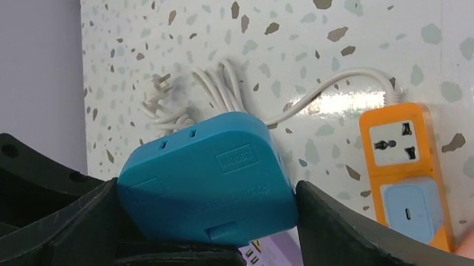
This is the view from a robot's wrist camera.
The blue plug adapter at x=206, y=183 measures 2.5 in across.
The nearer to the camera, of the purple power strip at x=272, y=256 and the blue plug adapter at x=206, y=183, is the blue plug adapter.
